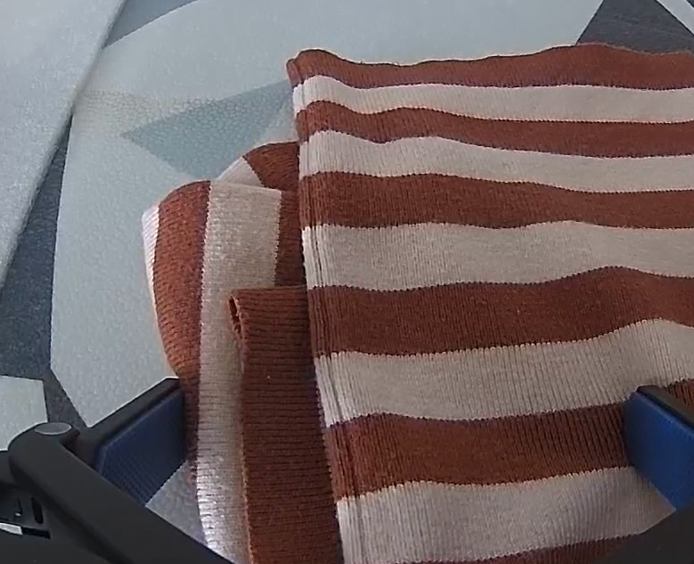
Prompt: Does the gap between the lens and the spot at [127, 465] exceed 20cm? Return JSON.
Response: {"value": false}

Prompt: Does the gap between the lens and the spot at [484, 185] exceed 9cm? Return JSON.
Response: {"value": true}

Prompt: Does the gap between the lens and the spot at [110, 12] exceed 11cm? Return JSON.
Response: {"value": true}

